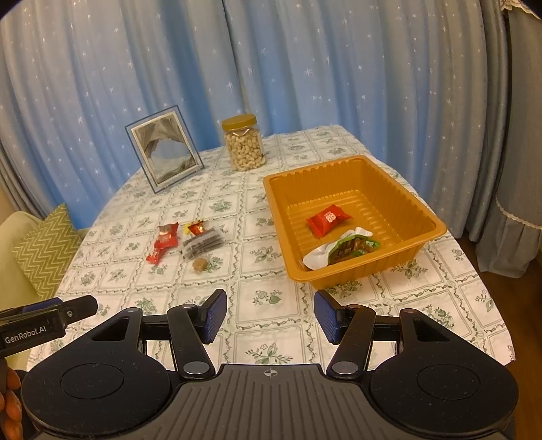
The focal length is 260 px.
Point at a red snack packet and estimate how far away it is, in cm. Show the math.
Position in the image: (332, 216)
Edges: (312, 230), (342, 210)
Span in pixels = sqrt((342 - 312)**2 + (230 - 210)**2) = 36 px
True span ~ 6.1 cm
Depth = focal length * true span / span in pixels = 260 * 6.1 / 36 = 44.1 cm
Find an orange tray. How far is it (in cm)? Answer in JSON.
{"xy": [381, 205], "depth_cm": 41.6}
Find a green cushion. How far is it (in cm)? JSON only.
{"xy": [55, 236], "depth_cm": 82.6}
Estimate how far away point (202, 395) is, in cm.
4.7
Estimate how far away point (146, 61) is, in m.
0.71
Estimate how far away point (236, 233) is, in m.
0.47
